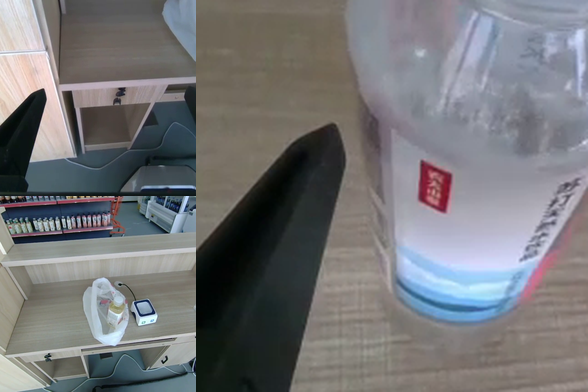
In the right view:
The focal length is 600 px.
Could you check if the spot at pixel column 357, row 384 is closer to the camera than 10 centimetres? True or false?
False
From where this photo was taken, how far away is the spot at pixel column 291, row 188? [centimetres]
Around 10.1 centimetres
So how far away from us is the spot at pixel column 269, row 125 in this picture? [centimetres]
Around 25.7 centimetres
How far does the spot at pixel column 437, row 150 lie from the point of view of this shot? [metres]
Around 0.094 metres
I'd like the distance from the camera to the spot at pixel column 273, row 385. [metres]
Around 0.091 metres
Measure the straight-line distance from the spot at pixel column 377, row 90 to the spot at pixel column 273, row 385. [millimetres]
Around 47 millimetres
